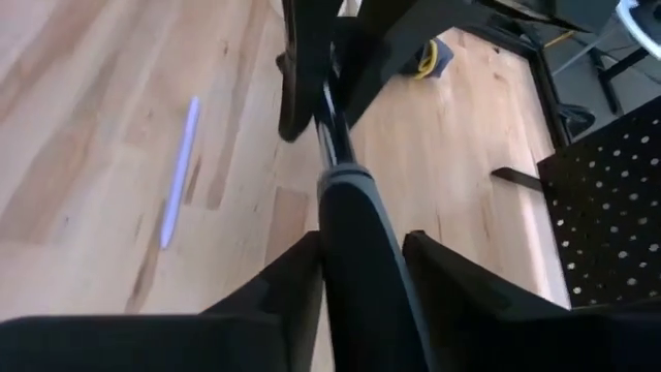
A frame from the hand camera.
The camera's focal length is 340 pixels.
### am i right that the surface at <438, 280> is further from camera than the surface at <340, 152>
No

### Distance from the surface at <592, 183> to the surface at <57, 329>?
Approx. 45.5 cm

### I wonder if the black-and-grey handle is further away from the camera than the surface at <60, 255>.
No

